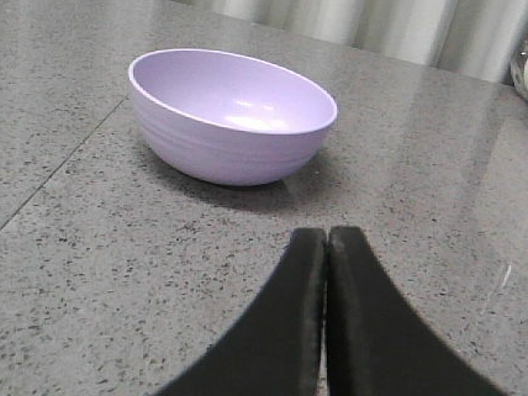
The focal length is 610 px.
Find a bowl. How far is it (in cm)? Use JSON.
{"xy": [265, 107], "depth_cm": 45.7}
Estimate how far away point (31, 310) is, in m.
0.264
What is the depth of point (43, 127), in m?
0.410
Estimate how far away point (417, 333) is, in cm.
8.0
